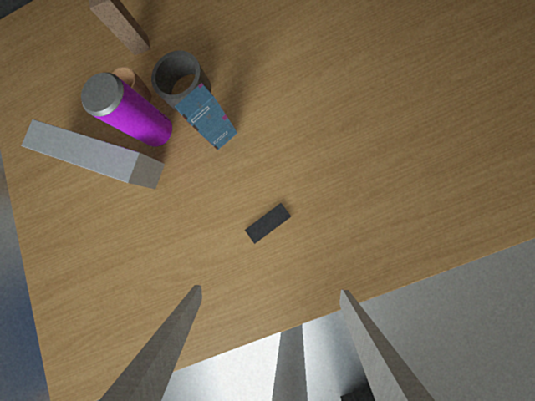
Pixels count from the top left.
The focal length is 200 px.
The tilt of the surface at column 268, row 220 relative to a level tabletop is 0 degrees.
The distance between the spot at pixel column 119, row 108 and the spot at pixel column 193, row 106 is 4.3 inches.
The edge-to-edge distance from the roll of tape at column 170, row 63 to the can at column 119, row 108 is 0.8 inches.
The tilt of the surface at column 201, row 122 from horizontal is 90 degrees.
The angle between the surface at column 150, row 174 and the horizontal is 90 degrees.
